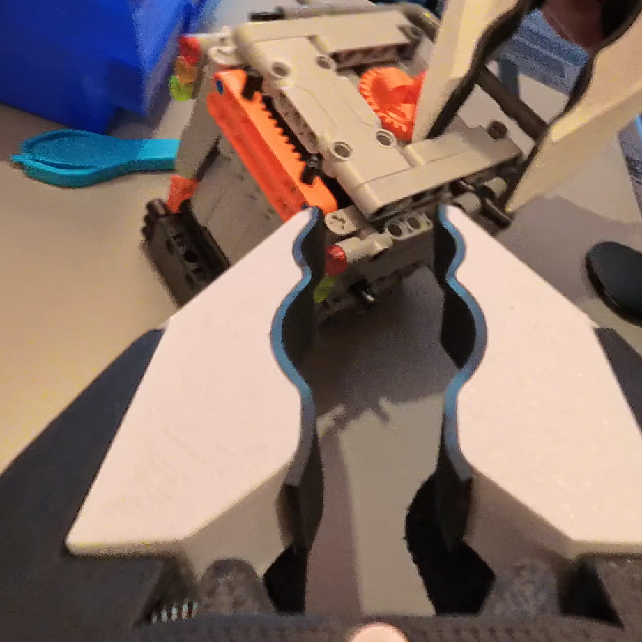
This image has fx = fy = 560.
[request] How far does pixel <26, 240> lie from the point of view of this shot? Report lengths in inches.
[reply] 8.9 in
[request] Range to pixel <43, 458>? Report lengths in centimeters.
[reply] 7.8 cm
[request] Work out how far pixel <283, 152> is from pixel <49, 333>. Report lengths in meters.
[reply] 0.113 m
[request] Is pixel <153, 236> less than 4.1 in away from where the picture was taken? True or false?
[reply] False
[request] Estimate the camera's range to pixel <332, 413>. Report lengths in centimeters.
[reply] 23.1 cm
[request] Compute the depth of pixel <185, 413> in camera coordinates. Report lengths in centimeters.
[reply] 8.2 cm
